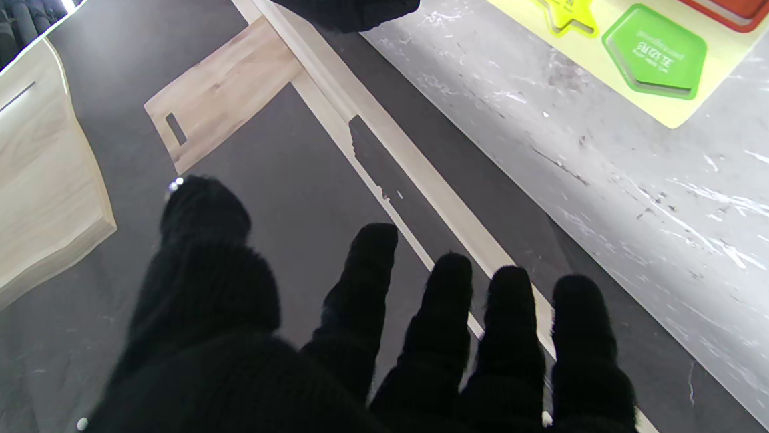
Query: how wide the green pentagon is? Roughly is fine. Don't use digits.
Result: Forty-six millimetres.
